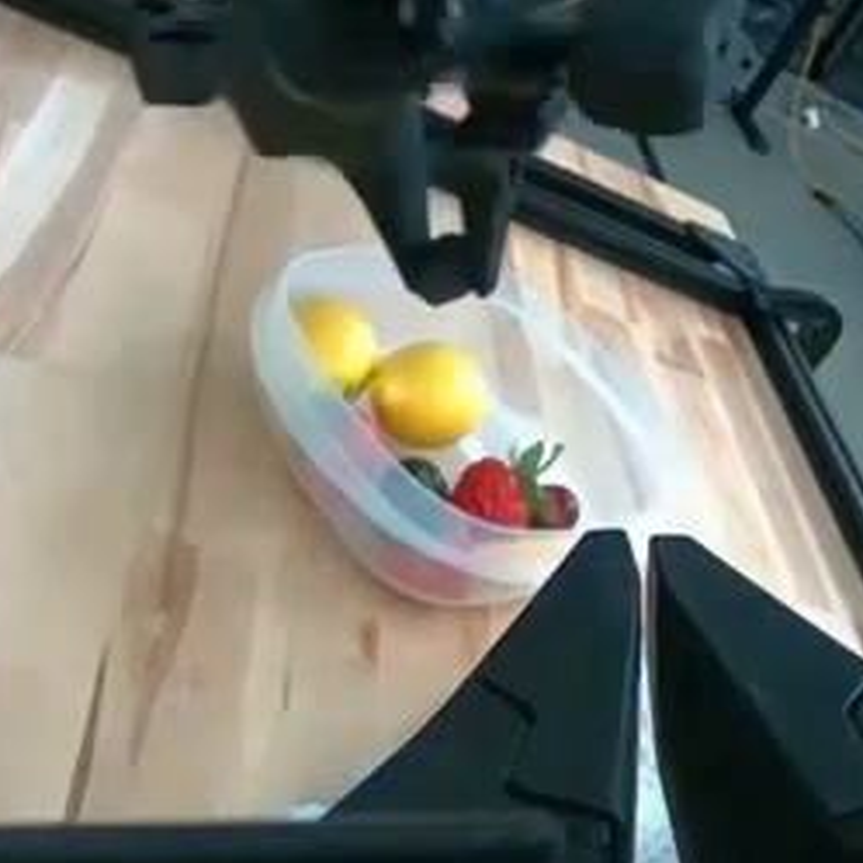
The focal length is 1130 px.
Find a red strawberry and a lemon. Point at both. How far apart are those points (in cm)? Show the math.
Red strawberry: at (490, 497), depth: about 42.3 cm
Lemon: at (431, 389), depth: about 45.6 cm
Offset across the image: about 4.8 cm
Depth offset = 45.6 - 42.3 = 3.3 cm
Distance = sqrt(offset across the image^2 + depth offset^2) = sqrt(4.8^2 + 3.3^2) = 5.8 cm
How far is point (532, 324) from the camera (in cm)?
54.4
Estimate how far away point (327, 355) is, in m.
0.428
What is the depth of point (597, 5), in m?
0.310
